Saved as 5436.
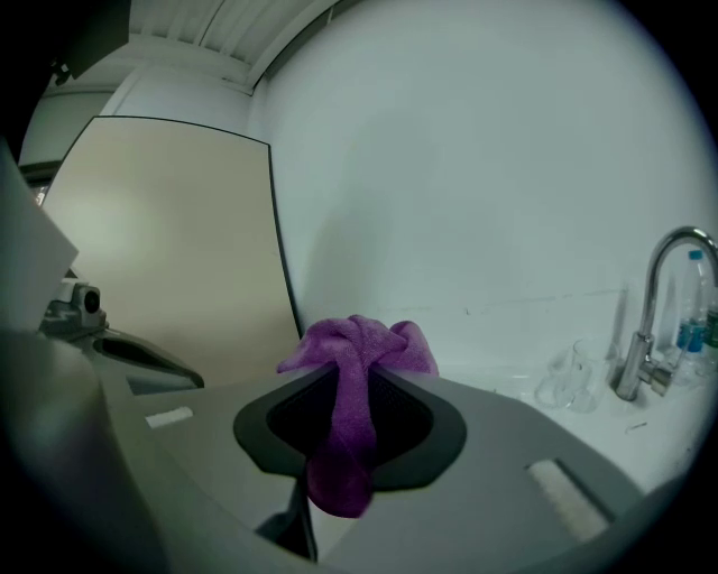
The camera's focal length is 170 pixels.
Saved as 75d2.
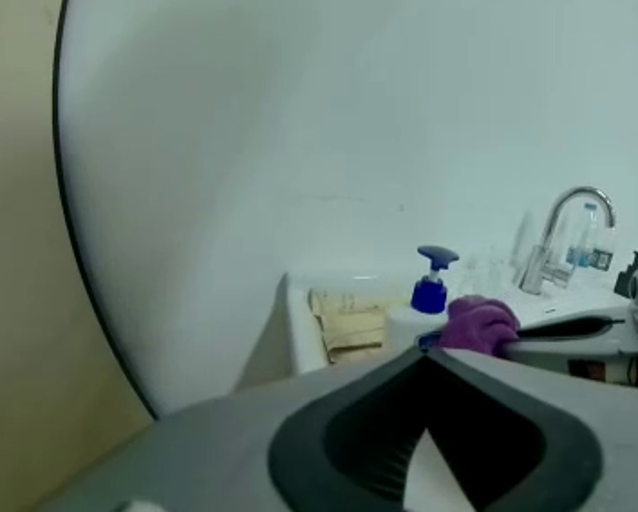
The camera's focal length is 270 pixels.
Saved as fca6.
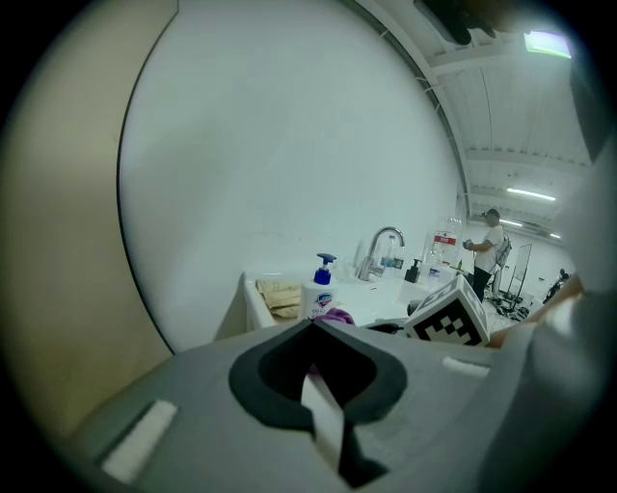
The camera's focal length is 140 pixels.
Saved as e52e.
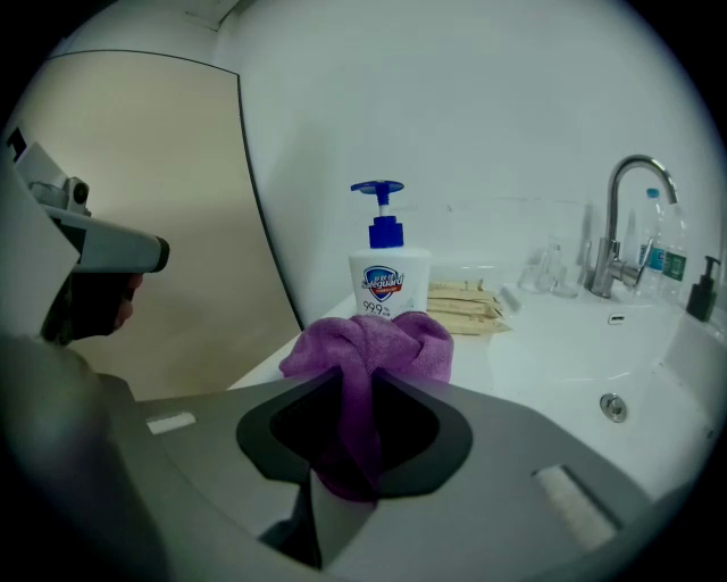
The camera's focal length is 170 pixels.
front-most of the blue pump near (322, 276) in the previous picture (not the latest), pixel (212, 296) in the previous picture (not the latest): The blue pump near (322, 276) in the previous picture (not the latest).
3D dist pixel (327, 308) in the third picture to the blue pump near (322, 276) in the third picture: 6.5 cm.
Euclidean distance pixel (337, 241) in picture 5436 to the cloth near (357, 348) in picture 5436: 39.2 cm.
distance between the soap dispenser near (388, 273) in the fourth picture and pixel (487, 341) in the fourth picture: 15.8 cm.
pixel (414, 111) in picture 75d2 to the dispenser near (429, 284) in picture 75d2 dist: 31.2 cm.
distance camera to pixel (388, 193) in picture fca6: 70.3 cm.
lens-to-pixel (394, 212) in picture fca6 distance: 76.5 cm.
